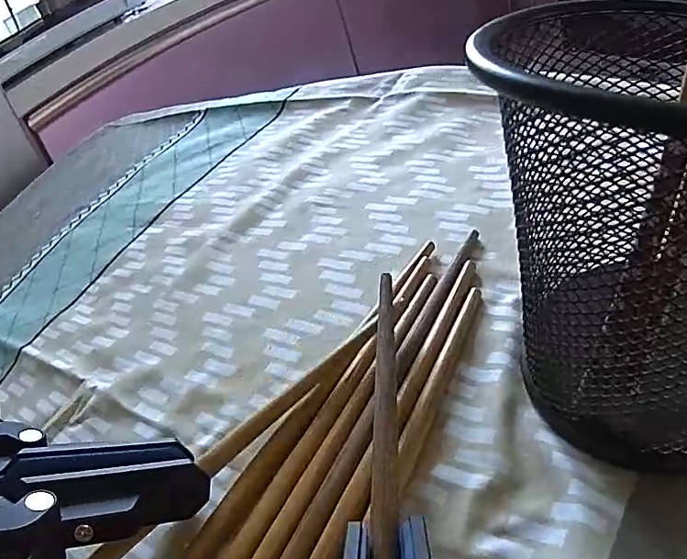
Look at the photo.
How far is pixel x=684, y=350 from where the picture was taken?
4 inches.

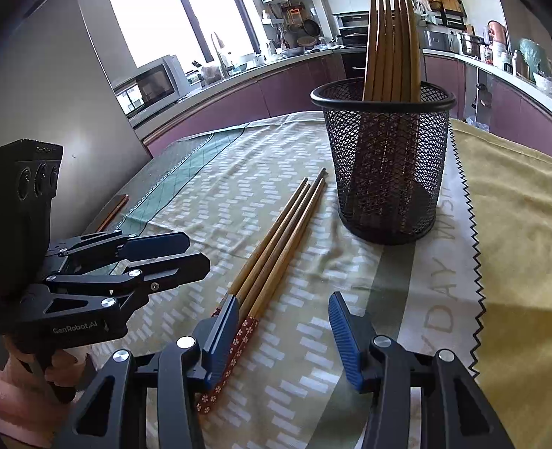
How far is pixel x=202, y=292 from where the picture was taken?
6 inches.

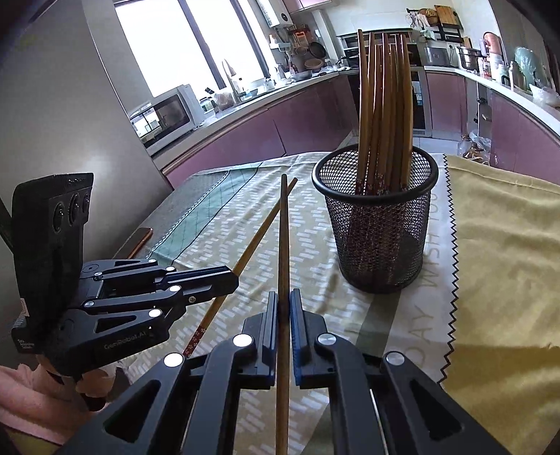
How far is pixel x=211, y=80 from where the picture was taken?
60 inches.

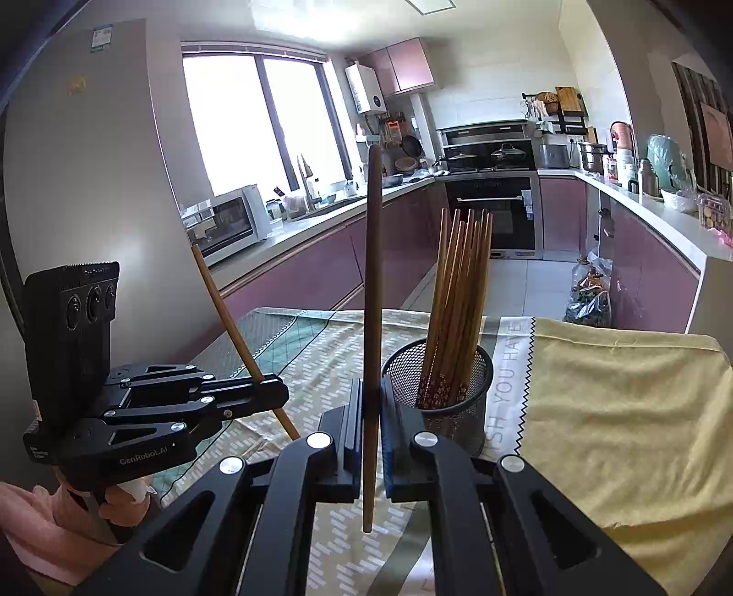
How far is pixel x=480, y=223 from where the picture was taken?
9 inches.

